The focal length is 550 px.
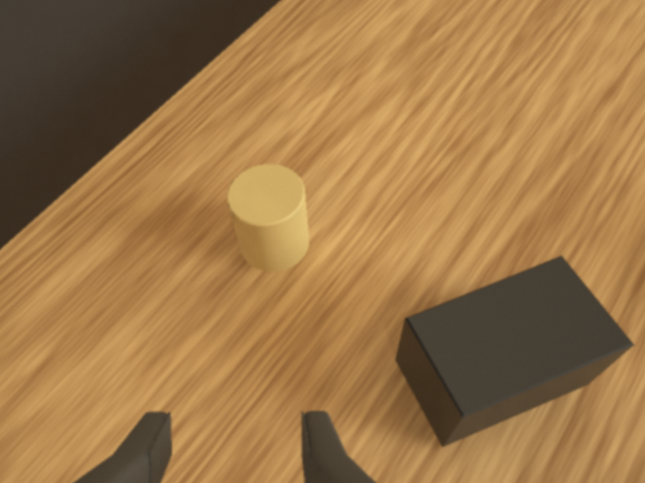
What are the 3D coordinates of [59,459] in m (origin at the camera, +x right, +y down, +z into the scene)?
(-0.111, 0.091, 0.216)

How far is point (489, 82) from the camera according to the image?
33.2 centimetres

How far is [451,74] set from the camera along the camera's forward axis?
338mm

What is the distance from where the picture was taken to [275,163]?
0.303 meters

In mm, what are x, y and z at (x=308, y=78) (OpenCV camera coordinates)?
(-10, -99, 341)

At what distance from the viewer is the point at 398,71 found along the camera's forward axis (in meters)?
0.341

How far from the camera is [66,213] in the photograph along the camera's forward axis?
288 mm

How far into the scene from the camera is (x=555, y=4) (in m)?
0.370

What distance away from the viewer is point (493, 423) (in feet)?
0.713

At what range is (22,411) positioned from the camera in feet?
0.745
